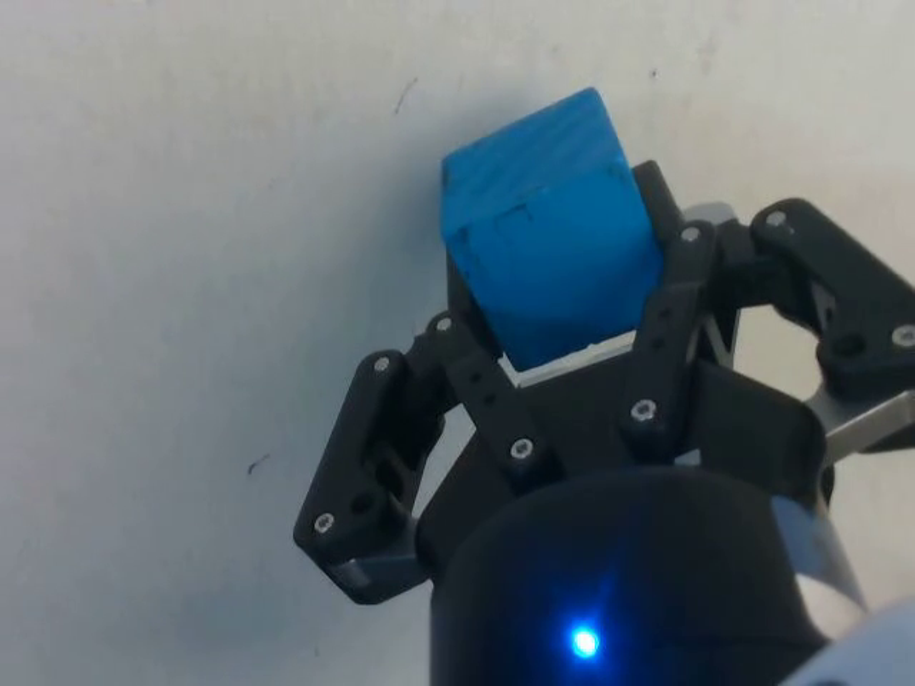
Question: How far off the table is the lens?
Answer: About 29.1 centimetres.

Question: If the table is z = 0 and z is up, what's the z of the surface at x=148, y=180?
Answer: About 0.0 centimetres.

